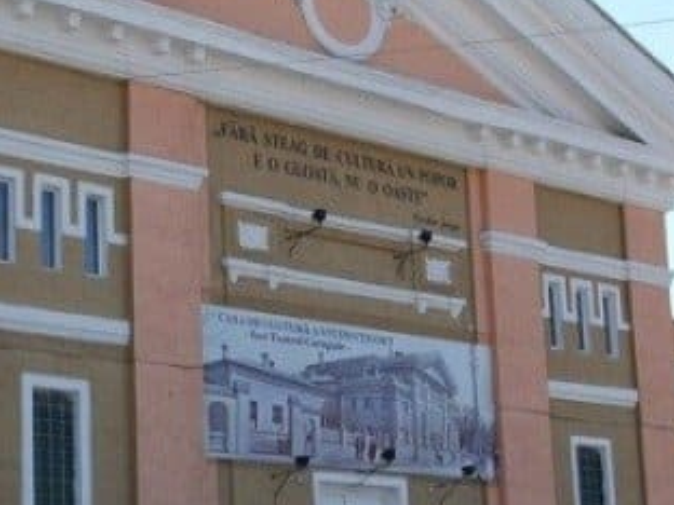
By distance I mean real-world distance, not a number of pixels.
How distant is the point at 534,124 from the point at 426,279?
327cm

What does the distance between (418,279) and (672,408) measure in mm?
5941

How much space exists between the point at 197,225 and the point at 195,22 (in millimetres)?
2584

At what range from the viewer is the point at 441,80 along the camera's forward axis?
27335 millimetres

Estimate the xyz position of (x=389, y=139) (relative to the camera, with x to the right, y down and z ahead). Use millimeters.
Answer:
(732, -1584, 26200)

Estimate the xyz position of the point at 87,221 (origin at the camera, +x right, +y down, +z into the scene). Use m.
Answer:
(-3.03, -0.39, 22.41)

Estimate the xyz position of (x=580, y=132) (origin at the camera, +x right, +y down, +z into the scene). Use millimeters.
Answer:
(3685, -1818, 28805)

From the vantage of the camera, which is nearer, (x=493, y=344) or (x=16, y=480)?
(x=16, y=480)

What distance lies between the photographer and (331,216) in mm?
25163

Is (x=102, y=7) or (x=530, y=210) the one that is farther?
(x=530, y=210)

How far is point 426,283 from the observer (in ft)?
86.4

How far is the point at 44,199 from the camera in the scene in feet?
72.1

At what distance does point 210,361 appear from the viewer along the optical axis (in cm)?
2309

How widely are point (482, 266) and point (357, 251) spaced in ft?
8.52

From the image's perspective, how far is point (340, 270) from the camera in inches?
988

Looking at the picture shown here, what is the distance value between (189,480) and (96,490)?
1.35 m

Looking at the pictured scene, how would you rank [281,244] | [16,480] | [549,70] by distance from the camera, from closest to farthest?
[16,480] → [281,244] → [549,70]

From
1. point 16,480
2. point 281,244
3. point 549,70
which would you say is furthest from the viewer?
point 549,70

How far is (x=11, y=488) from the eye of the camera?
67.6 ft

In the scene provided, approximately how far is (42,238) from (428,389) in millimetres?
6514

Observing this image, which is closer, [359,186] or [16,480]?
[16,480]

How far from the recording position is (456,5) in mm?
27756

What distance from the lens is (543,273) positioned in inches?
1120
